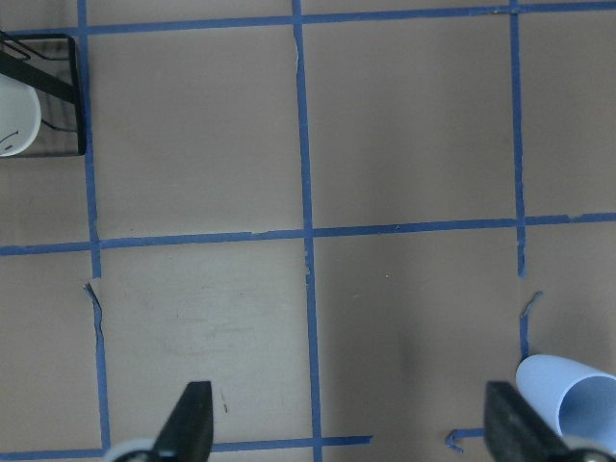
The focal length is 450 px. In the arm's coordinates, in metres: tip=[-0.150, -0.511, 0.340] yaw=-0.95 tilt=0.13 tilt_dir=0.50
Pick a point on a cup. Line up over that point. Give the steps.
Cup: at (576, 414)
Spot straight below the gripper: (319, 289)
Error right in the image ~ 0.267 m
Error up in the image ~ -0.132 m
Image right, in the arm's axes = (cos(yaw), sin(yaw)) = (cos(-0.95), sin(-0.95)) = (0.582, -0.813)
Image up, in the arm's axes = (-sin(yaw), cos(yaw)) = (0.813, 0.582)
Move = error right * image right + error up * image up = 0.267 * (0.582, -0.813) + (-0.132) * (0.813, 0.582) = (0.048, -0.294) m
New position = tip + move = (-0.150, -0.511) + (0.048, -0.294) = (-0.102, -0.805) m
Length of the move = sqrt(0.048**2 + (-0.294)**2) = 0.298 m
Already lined up (within 0.02 m)? 0.298 >= 0.02, so no
